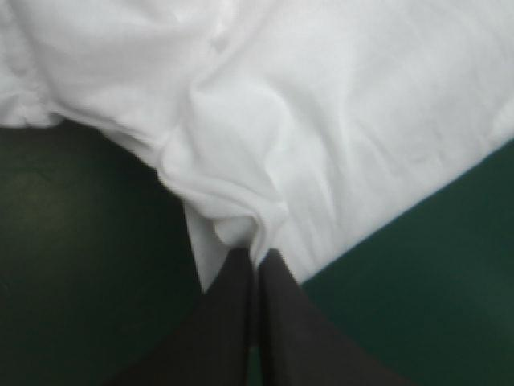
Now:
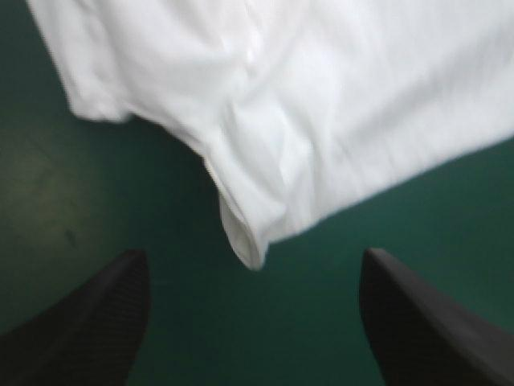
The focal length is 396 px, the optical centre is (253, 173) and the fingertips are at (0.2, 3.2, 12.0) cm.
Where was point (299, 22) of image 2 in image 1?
out of view
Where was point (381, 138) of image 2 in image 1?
[426, 125]
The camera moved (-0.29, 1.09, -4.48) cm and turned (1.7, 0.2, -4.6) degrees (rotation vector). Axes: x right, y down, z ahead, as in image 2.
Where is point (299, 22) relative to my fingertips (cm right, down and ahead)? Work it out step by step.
Match in image 1: out of view, so can't triangulate
Estimated depth ≈ 17.0 cm
Right of the camera = (x - centre x) * depth / focal length = (299 - 253) * 17.0 / 396 = 2.0 cm
Down from the camera = (y - centre y) * depth / focal length = (22 - 173) * 17.0 / 396 = -6.5 cm
From the fingertips = (right, down, depth) - fingertips = (2.0, -6.5, 17.0) - (0.2, 3.2, 12.0) = (1.8, -9.7, 5.0) cm
Would closing now pinch that exact spot? no
